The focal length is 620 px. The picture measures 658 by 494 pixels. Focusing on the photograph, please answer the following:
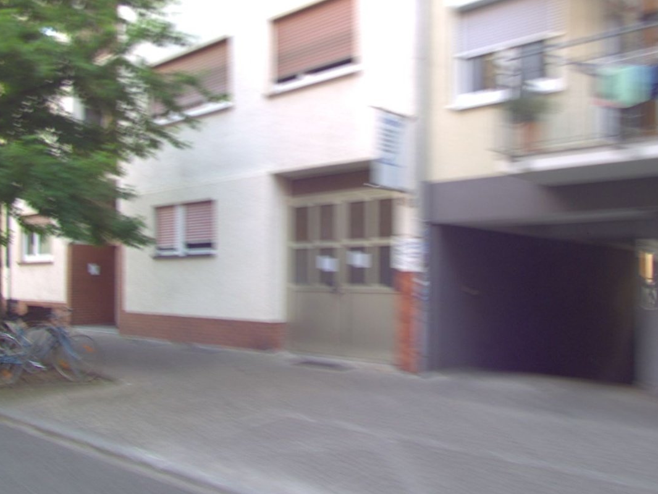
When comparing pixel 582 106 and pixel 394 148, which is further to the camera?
pixel 394 148

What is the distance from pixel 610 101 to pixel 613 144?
3.33ft

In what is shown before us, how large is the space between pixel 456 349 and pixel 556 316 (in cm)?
426

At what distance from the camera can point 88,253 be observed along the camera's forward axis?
621 inches

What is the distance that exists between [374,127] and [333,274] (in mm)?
3585

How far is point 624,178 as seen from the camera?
728cm

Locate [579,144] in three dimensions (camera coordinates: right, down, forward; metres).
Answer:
(3.01, -1.19, 7.60)

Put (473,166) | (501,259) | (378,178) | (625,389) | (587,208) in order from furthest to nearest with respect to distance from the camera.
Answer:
1. (625,389)
2. (501,259)
3. (378,178)
4. (473,166)
5. (587,208)

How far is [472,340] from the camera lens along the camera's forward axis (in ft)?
31.6

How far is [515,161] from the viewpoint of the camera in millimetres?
8086

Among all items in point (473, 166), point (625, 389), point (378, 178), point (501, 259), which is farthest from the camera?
point (625, 389)

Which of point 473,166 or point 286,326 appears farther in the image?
point 286,326

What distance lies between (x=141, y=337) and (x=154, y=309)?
2.47 ft

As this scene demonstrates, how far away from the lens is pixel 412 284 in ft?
29.3

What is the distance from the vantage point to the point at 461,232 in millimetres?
9428

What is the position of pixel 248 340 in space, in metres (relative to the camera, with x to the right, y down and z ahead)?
(-1.46, 1.66, 11.07)

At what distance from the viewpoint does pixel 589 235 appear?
1180 cm

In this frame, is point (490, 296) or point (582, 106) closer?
point (582, 106)

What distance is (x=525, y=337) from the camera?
11.2 meters

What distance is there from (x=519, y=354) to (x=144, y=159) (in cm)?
857

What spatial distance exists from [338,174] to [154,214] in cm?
484

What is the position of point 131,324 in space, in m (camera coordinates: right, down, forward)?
(-4.40, 1.67, 13.52)

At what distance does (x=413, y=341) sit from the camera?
8.93m
